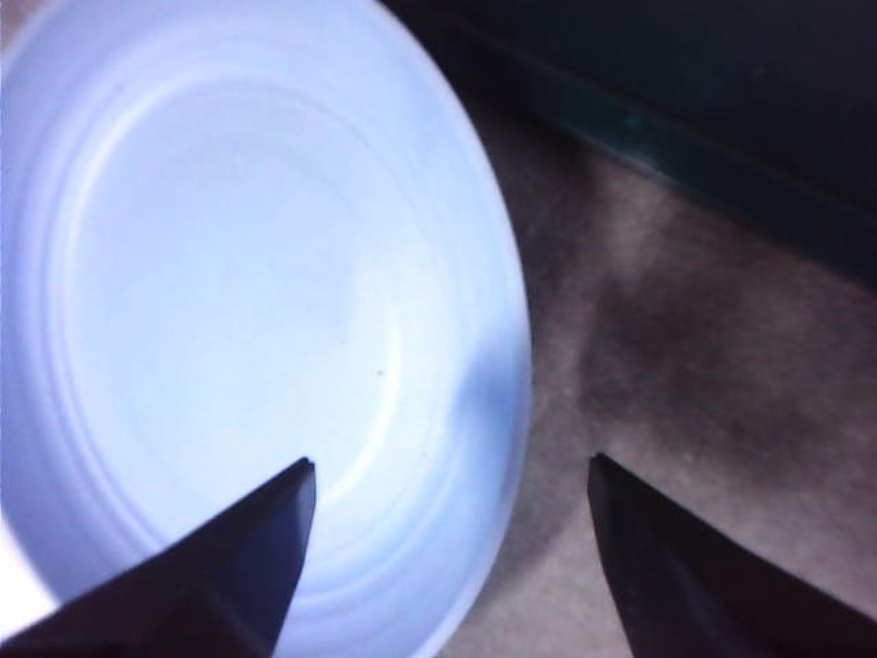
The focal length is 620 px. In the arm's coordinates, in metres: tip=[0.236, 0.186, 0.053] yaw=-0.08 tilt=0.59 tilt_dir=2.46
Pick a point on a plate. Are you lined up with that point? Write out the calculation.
Plate: at (248, 274)
Going straight down, the gripper lands at: (483, 460)
Error right in the picture: about -0.074 m
Error up in the picture: about 0.041 m
Picture right, in the arm's axes = (cos(yaw), sin(yaw)) = (cos(-0.08), sin(-0.08)) = (0.997, -0.080)
Picture up, in the arm's axes = (-sin(yaw), cos(yaw)) = (0.080, 0.997)
Move = error right * picture right + error up * picture up = -0.074 * (0.997, -0.080) + 0.041 * (0.080, 0.997) = (-0.070, 0.047) m
New position = tip + move = (0.236, 0.186) + (-0.070, 0.047) = (0.166, 0.233) m
Length of the move = sqrt((-0.070)^2 + 0.047^2) = 0.084 m
Lined up (within 0.02 m)? 0.084 >= 0.02, so no
